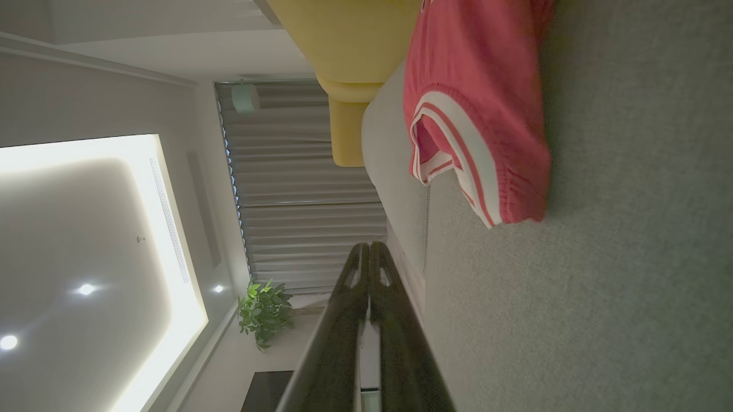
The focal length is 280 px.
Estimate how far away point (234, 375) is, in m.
3.012
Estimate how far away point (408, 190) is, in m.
0.665
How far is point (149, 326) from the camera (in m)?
2.739
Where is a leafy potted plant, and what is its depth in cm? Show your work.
Pixel: (263, 311)
Edges: (262, 284), (268, 347)
Apparent size = sqrt((268 - 262)^2 + (347 - 284)^2) = 63 px
True size ≈ 78.1 cm
Distance = focal length * true size / apparent size = 280 * 78.1 / 63 = 347.1 cm
